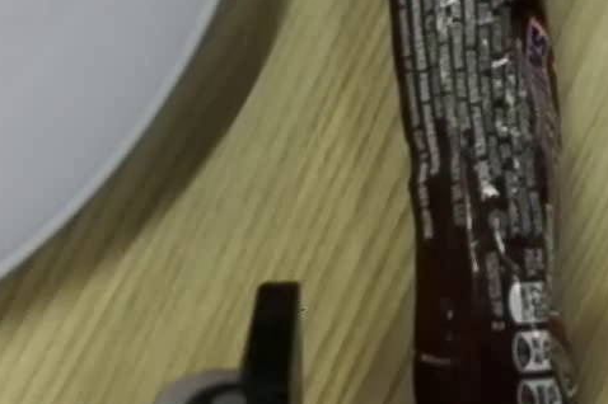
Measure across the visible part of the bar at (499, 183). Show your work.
Real size ≈ 2.6 cm
Edge pixels: (410, 192), (552, 179)
Size in the image = √((552 − 410)² + (192 − 179)²) = 143 px
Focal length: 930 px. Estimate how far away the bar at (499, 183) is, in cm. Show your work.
Depth = focal length × real size / size in the image = 930 × 2.6 / 143 = 16.9 cm
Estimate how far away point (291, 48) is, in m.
0.20
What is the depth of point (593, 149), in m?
0.20
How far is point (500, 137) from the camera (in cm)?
17.0
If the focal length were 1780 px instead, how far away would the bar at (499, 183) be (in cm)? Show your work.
Depth = focal length × real size / size in the image = 1780 × 2.6 / 143 = 32.4 cm
